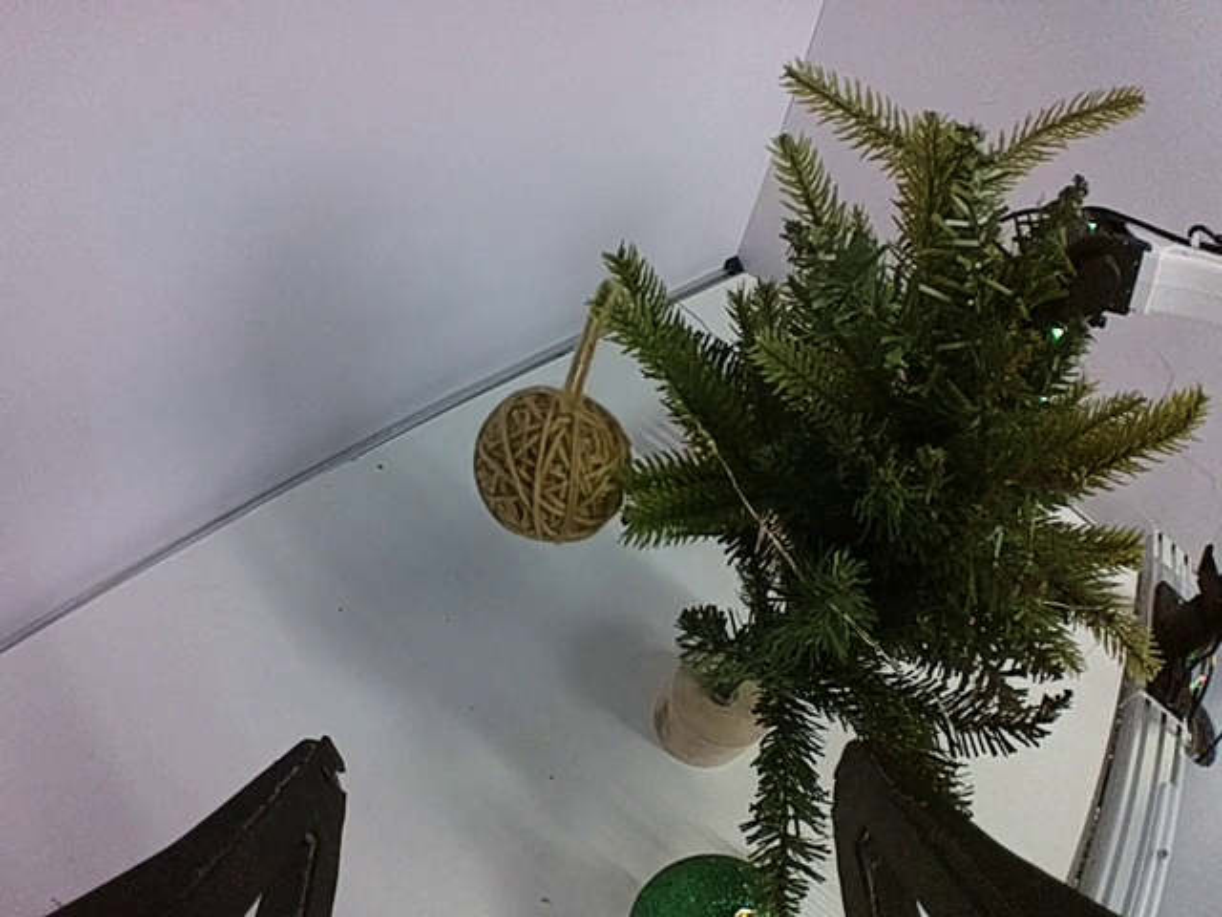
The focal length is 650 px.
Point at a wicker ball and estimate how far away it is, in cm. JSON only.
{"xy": [554, 449], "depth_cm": 20.8}
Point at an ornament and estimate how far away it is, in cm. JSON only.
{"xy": [697, 887], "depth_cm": 24.0}
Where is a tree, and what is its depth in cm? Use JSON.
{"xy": [898, 428], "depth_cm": 18.3}
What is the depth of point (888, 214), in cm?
75.8
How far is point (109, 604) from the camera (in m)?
0.390
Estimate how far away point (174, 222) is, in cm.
32.2
